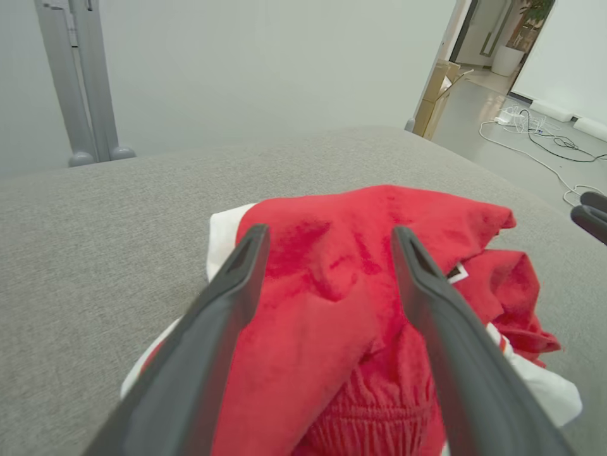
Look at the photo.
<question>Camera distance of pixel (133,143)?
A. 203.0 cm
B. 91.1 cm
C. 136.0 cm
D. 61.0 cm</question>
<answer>D</answer>
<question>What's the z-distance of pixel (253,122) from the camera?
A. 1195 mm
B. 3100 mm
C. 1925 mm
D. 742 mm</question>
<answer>D</answer>
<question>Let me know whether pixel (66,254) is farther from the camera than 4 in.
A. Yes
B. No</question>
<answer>A</answer>
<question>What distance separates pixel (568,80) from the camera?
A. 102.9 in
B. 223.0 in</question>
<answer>A</answer>
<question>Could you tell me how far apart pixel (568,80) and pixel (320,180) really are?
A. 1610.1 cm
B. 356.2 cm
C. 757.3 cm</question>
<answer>B</answer>
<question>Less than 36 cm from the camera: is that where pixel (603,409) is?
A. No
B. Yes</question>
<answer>B</answer>
